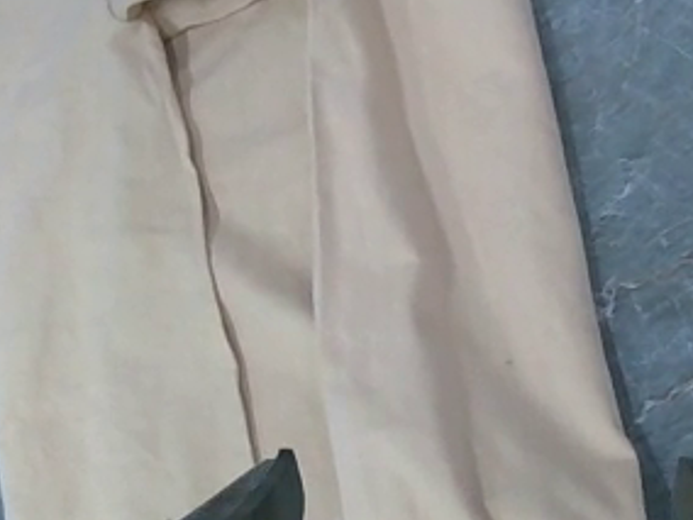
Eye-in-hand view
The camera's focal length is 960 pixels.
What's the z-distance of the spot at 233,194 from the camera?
About 0.393 meters
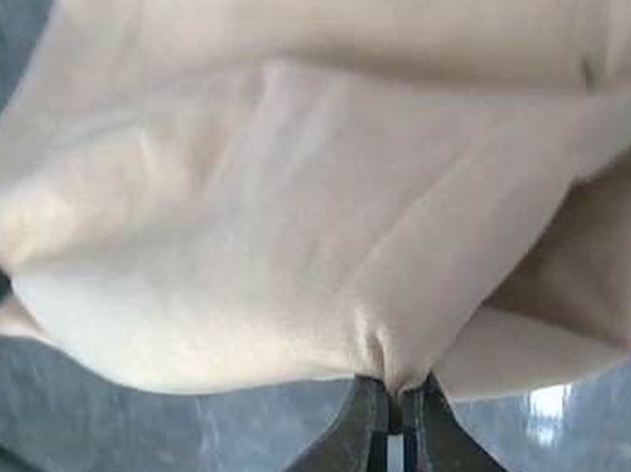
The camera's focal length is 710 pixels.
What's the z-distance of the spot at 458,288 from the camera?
About 0.157 meters
